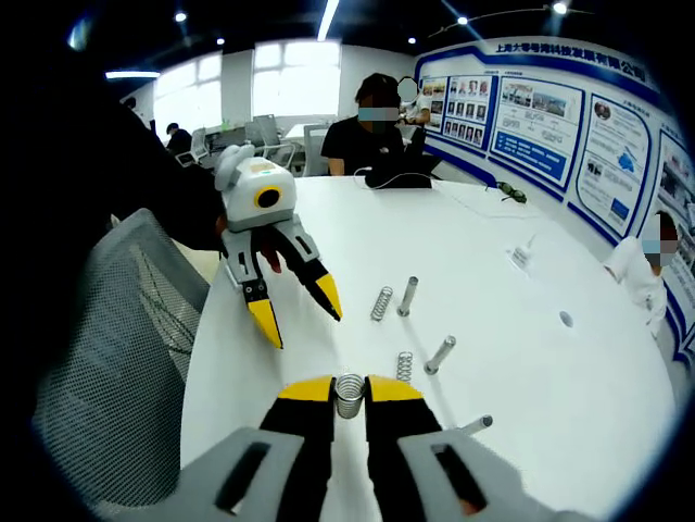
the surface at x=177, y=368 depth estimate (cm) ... 20.2
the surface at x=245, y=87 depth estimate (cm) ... 302.2
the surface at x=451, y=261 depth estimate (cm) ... 38.7
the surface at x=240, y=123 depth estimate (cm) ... 343.8
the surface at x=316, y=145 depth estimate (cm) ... 116.4
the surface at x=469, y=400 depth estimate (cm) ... 19.3
